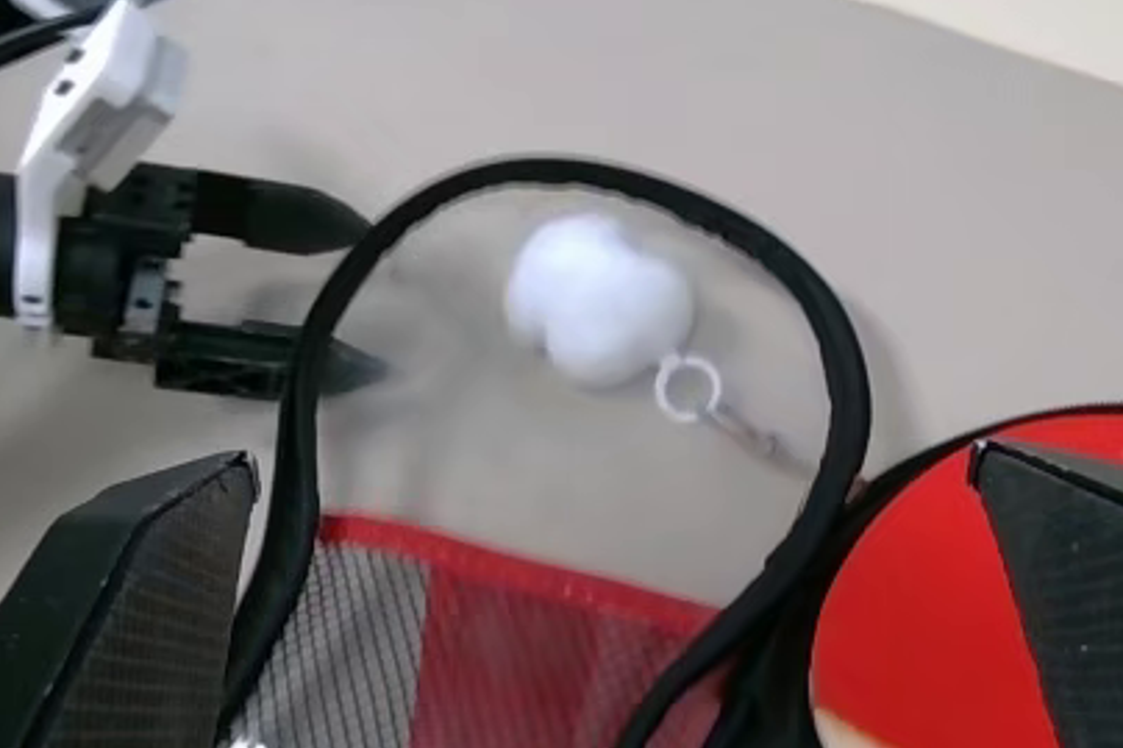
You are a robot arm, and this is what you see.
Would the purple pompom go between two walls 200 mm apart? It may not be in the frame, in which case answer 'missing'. missing
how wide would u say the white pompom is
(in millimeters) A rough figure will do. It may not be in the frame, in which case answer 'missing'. 61
